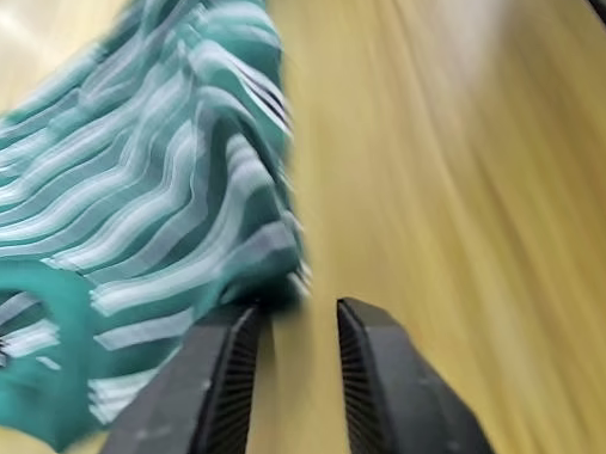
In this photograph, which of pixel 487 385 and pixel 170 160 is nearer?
pixel 487 385

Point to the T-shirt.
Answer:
(142, 196)

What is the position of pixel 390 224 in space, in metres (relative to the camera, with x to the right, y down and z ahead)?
(0.030, -0.001, 0.125)

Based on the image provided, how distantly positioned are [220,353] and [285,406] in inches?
2.17

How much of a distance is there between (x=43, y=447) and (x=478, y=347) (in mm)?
155

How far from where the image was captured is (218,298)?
105 millimetres

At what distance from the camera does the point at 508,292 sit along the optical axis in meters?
0.10

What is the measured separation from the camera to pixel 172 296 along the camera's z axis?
0.383ft

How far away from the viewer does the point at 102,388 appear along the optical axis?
114 mm

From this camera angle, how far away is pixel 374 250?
12.3 cm

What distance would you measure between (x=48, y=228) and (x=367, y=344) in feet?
0.55

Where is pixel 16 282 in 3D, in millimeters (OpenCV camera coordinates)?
(-121, 23, 148)

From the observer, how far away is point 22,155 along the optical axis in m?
0.22

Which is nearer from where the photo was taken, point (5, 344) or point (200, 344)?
point (200, 344)

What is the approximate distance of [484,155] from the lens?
0.411 ft

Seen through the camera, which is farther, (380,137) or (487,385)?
(380,137)

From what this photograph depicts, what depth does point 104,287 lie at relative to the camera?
0.13m

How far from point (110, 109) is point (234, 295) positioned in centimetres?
14.9
